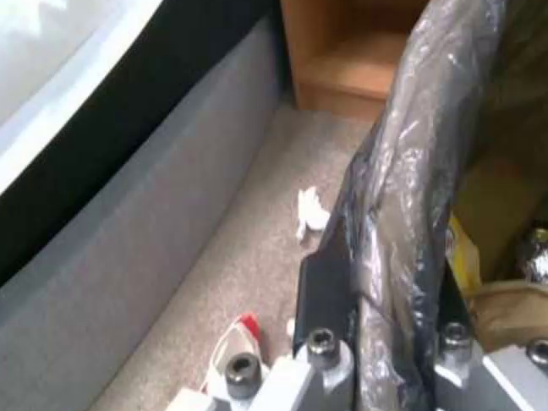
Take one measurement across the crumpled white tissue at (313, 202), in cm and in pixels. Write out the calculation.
Actual size ≈ 7.6 cm
Edges: (312, 230), (314, 187)
Size in pixels = sqrt((314 - 312)^2 + (230 - 187)^2) = 43 px
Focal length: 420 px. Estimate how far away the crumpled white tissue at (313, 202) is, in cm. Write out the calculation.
Distance = focal length * actual size / size in pixels = 420 * 7.6 / 43 = 74.2 cm
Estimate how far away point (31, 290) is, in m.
0.54
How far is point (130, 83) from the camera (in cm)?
59.8
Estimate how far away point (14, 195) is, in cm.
49.6
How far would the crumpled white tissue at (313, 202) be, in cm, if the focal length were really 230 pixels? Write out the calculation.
Distance = focal length * actual size / size in pixels = 230 * 7.6 / 43 = 40.7 cm
